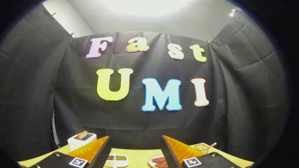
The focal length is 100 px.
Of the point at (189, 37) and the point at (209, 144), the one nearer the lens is the point at (209, 144).
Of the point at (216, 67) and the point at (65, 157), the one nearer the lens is the point at (65, 157).
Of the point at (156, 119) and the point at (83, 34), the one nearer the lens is the point at (156, 119).
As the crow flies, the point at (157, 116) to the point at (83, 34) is 2039 mm.
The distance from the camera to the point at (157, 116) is 729 mm.
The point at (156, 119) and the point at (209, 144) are 652 mm apart.
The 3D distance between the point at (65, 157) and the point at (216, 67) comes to 1319 mm.
